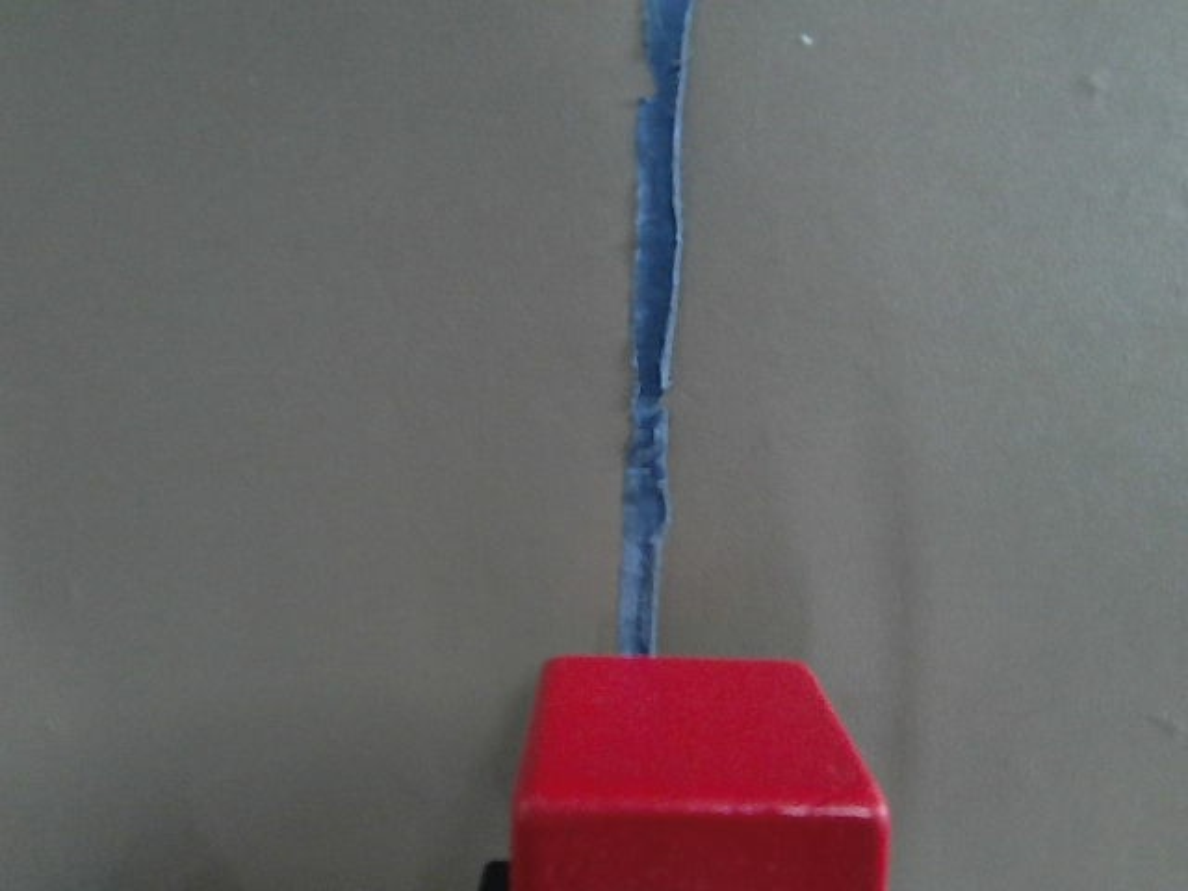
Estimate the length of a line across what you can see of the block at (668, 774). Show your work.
True span ≈ 4.5 cm
Edges: (520, 774), (869, 774)
Span in the image = 869 - 520 = 349 px
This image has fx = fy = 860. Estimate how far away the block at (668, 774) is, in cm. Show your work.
Distance = focal length * true span / span in the image = 860 * 4.5 / 349 = 11.1 cm
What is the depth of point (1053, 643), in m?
0.171
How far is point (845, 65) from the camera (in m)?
0.160
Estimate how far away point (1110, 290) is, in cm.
16.5
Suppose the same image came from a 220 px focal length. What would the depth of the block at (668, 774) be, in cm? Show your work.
Distance = focal length * true span / span in the image = 220 * 4.5 / 349 = 2.8 cm
